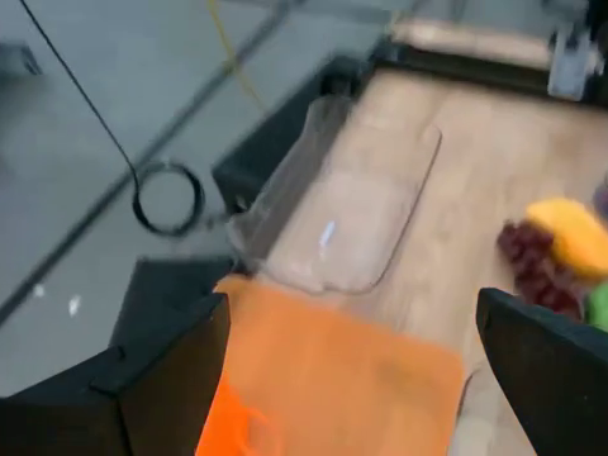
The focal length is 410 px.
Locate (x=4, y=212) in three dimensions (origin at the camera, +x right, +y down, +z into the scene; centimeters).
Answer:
(-127.8, -6.8, 176.3)

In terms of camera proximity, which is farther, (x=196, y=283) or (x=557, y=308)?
(x=196, y=283)

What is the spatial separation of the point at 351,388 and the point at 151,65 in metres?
2.388

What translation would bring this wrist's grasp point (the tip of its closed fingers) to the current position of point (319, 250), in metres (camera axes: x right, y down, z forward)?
(0.007, 0.008, 0.410)

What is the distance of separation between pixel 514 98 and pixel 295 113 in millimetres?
534

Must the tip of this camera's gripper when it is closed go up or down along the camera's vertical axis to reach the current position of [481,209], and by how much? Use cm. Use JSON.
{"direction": "up", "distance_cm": 4.4}

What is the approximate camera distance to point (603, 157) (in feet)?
1.865

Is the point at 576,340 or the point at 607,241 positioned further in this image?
the point at 607,241

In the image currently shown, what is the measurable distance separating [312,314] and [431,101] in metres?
0.419

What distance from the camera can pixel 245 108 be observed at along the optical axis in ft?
6.729

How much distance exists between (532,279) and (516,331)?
403mm

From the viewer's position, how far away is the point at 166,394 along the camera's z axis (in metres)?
0.072

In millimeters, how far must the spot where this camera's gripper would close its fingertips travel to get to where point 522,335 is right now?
41

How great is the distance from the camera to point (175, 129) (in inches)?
78.45

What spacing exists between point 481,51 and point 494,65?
0.166 feet

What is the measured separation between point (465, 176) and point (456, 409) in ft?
1.033

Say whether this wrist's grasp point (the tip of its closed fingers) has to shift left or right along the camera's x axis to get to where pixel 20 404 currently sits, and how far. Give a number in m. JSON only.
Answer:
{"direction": "left", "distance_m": 0.042}

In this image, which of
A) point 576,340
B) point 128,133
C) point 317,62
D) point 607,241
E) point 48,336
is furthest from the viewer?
point 317,62

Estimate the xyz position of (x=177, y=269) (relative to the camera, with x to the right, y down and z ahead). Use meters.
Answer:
(-0.294, 0.096, 0.962)

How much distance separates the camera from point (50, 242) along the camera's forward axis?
1644mm

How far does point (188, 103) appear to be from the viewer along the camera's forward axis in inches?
82.55

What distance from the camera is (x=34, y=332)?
1.422 m

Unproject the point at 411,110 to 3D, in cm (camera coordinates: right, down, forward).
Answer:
(17.3, -19.0, 66.1)

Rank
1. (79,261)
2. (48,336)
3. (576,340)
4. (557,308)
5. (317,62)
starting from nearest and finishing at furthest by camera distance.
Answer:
(576,340), (557,308), (48,336), (79,261), (317,62)

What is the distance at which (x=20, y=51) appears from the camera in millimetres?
2256

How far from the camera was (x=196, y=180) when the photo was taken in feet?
5.684
